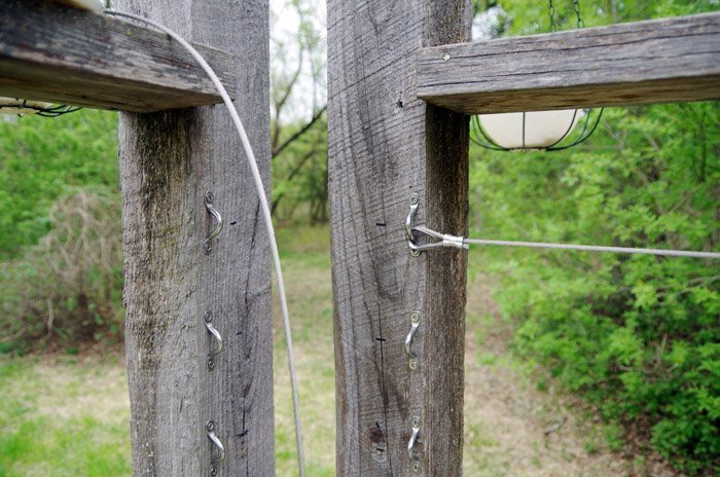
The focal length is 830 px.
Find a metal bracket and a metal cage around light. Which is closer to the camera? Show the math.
Metal bracket: pixel (219, 223), depth ≈ 83.5 cm
Metal cage around light: pixel (534, 130), depth ≈ 129.6 cm
Comparison: 83.5 < 129.6
Closer: metal bracket
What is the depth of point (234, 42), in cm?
86.3
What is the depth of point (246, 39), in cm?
87.5
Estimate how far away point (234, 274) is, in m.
0.863
